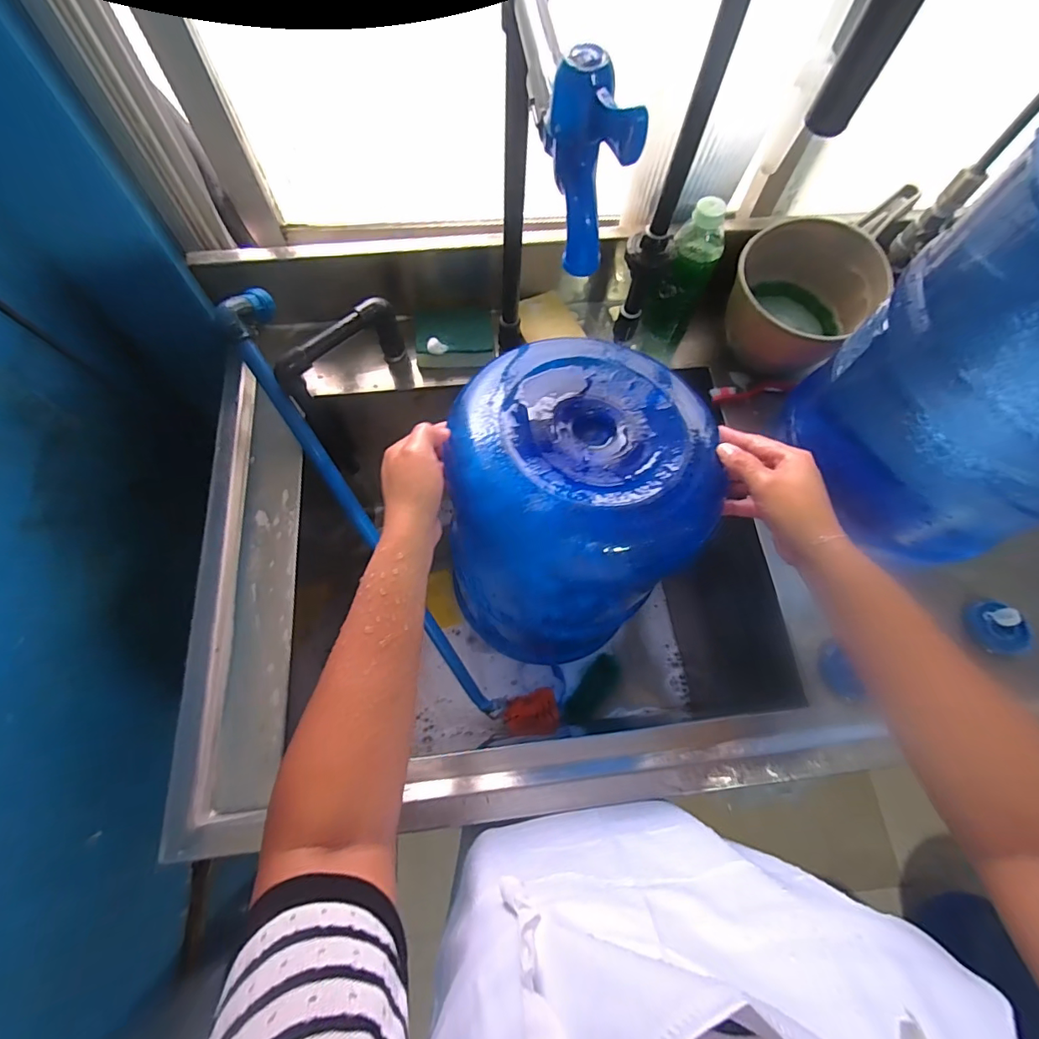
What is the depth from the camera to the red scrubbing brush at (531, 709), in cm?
77.9
